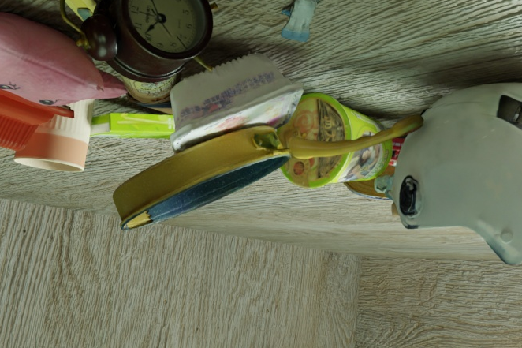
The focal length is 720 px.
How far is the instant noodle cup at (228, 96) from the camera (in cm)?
75.5
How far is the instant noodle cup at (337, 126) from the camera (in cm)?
88.6
